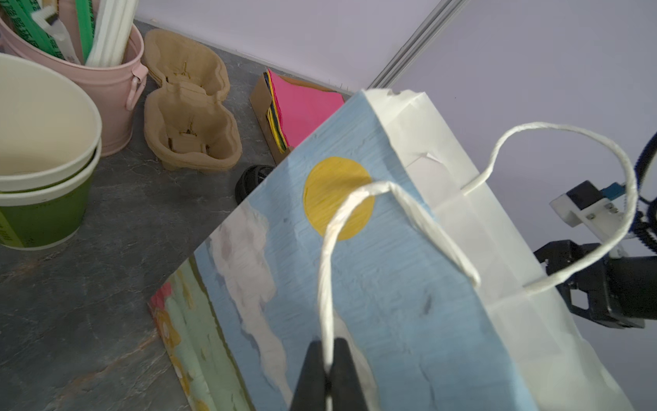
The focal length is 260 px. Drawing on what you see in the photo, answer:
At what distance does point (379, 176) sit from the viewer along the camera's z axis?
0.326ft

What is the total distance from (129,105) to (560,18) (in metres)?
0.75

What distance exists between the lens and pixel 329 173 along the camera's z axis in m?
0.11

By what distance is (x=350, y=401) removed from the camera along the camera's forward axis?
0.07 meters

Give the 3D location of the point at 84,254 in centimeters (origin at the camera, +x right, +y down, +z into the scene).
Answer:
(-22.8, 4.3, 23.8)

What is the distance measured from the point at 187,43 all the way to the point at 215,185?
0.662ft

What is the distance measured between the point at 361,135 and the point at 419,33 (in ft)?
2.49

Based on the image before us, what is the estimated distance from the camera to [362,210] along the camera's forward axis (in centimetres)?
10.0

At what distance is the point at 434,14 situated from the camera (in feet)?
2.21

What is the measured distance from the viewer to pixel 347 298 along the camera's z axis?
0.10 metres

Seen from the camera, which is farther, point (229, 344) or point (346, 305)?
point (229, 344)

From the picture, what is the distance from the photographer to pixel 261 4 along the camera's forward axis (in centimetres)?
50.0

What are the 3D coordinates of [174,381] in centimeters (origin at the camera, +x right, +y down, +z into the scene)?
(-14.2, 15.1, 23.6)

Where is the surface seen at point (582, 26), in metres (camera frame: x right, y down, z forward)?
(0.480, -0.316, 0.509)

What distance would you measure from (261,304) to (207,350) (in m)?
0.08

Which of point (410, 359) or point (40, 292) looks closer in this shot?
point (410, 359)

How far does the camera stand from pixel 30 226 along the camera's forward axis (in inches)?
7.10

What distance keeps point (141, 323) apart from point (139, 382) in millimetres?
45

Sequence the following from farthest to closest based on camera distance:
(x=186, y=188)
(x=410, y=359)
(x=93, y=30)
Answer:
(x=186, y=188), (x=93, y=30), (x=410, y=359)

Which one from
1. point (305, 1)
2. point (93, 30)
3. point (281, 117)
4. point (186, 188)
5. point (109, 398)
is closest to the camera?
point (109, 398)

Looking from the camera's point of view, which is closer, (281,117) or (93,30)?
(93,30)

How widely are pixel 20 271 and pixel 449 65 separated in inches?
32.57

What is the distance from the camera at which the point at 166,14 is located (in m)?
0.45
